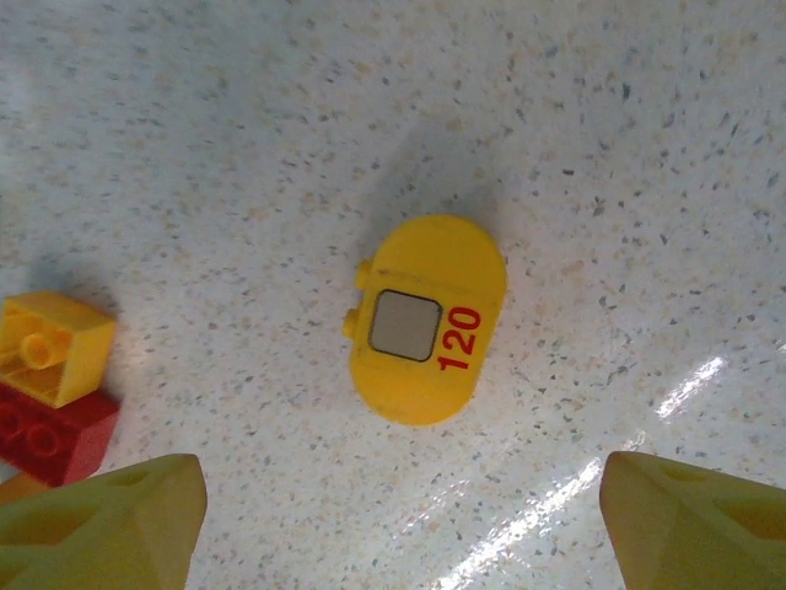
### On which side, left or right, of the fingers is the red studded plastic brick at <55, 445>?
left

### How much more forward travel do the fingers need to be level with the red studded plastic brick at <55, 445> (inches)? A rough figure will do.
3

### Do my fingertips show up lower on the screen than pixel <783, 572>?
no

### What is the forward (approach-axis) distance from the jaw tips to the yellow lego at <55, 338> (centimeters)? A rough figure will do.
8

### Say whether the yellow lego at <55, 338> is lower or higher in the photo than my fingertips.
higher

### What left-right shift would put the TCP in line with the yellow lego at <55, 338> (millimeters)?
left 126

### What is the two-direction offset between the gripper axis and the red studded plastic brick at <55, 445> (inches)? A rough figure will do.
left 5 / down 2

